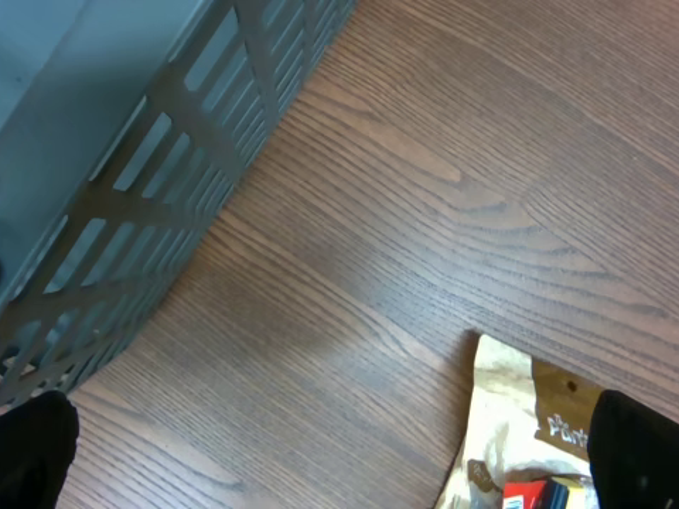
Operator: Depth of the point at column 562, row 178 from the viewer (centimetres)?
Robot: 35 centimetres
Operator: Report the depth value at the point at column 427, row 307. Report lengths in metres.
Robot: 0.35 metres
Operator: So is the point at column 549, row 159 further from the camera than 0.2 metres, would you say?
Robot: yes
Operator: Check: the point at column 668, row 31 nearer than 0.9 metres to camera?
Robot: yes
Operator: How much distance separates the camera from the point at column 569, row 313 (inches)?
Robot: 14 inches
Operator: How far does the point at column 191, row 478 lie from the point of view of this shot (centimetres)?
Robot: 34 centimetres
